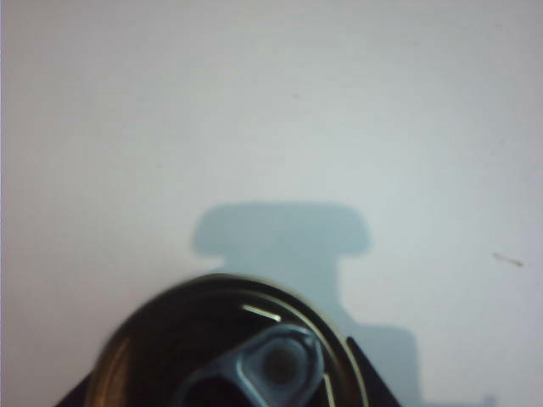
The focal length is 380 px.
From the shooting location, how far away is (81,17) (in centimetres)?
25.3

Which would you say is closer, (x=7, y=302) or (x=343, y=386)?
(x=343, y=386)

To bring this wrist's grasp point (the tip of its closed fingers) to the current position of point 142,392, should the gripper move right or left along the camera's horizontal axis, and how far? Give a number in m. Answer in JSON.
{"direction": "left", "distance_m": 0.037}

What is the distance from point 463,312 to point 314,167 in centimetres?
9.8

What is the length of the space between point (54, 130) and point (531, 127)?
0.860 ft

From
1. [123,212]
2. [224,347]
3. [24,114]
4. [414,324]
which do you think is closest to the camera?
[224,347]

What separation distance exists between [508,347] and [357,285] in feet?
0.224

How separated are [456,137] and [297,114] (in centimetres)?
8.5

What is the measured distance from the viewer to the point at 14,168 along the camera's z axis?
0.719ft

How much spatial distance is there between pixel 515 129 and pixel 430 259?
8.4cm

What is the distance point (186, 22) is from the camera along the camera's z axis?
0.801ft

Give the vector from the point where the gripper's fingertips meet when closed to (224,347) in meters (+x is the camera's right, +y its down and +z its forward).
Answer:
(-0.010, 0.016, 0.045)

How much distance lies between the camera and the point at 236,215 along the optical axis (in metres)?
0.198

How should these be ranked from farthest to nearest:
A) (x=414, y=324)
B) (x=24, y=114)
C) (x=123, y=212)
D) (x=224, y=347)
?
(x=24, y=114)
(x=123, y=212)
(x=414, y=324)
(x=224, y=347)

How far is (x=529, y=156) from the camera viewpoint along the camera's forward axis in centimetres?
19.5

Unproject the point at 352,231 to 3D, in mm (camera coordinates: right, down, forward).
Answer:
(38, 14, 190)

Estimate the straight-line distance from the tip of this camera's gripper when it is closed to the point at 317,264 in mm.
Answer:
95

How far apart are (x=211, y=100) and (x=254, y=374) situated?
0.495 feet

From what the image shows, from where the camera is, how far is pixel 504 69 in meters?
0.213

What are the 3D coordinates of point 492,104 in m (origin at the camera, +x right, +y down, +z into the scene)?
(0.115, -0.052, 0.207)

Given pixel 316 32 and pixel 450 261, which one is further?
pixel 316 32

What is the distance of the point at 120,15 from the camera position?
0.822 feet

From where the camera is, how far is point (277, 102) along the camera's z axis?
0.219 metres

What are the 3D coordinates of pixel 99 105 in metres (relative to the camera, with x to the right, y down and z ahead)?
(-0.104, -0.057, 0.229)

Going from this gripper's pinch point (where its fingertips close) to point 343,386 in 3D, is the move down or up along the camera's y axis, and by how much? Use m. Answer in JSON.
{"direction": "down", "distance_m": 0.032}

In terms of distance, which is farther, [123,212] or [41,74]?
[41,74]

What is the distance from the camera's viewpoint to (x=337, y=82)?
0.721ft
